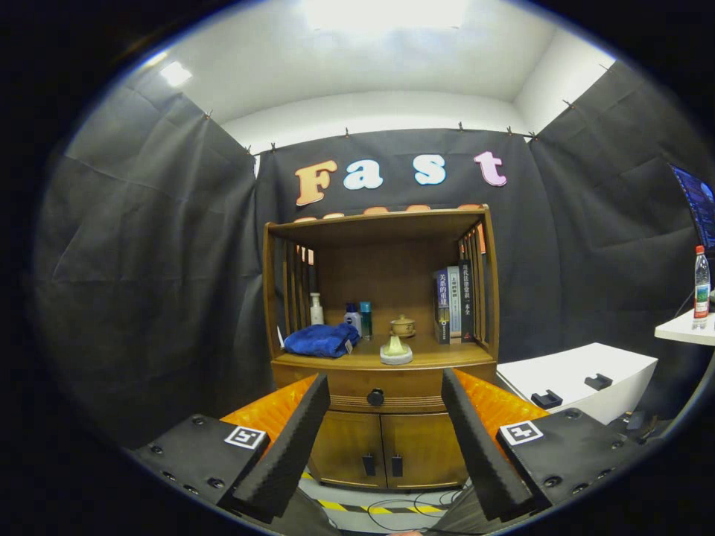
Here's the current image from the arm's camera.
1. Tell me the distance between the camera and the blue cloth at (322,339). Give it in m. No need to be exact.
0.6 m
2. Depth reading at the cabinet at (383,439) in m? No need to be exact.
0.5 m
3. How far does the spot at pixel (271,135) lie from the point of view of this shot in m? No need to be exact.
1.9 m
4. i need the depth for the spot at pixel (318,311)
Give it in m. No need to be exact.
0.9 m
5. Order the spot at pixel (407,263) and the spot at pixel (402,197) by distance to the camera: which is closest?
The spot at pixel (407,263)
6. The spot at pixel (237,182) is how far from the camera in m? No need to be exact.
1.5 m
